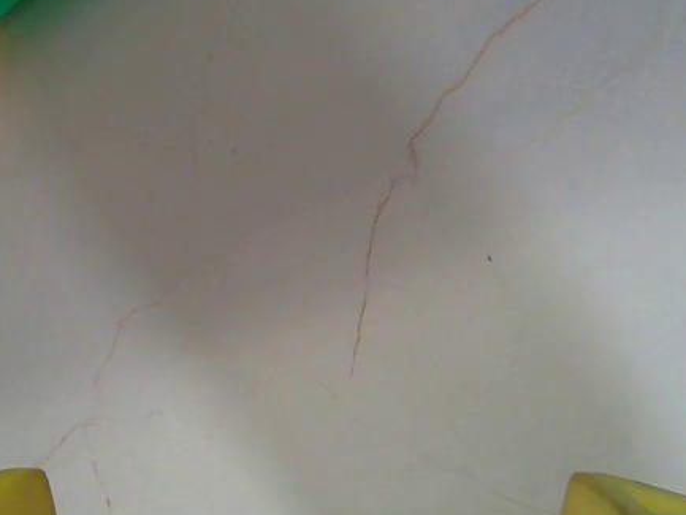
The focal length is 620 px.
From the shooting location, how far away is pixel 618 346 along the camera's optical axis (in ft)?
0.66

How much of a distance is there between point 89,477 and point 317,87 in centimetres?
18.9

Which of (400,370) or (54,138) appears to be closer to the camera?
(400,370)

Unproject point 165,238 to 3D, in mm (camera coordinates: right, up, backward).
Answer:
(-74, 8, -254)

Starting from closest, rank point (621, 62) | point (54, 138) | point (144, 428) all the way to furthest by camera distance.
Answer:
1. point (621, 62)
2. point (144, 428)
3. point (54, 138)

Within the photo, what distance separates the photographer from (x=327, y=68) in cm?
23.7

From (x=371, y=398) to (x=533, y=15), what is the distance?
0.470ft

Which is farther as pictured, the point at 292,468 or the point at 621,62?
the point at 292,468

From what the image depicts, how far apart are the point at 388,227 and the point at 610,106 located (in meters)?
0.08

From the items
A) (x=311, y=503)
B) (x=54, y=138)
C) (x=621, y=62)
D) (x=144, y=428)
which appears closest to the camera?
(x=621, y=62)

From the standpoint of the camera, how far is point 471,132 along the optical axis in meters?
0.22

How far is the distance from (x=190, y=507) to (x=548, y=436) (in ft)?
0.46

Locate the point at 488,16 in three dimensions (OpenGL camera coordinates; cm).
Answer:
(5.0, 8.3, -22.1)

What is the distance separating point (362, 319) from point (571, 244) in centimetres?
7.5

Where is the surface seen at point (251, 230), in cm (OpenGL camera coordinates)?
(-3.6, 1.0, -24.3)

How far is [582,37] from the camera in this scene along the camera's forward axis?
0.695 ft

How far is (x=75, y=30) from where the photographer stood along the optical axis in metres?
0.27

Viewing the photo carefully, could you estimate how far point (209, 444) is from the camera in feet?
0.79

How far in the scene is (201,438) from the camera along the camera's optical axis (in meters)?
0.24

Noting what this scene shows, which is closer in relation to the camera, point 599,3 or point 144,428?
point 599,3

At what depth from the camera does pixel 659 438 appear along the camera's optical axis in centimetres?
19.7

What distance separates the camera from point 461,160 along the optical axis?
22.1 centimetres

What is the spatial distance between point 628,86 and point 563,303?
0.07 meters
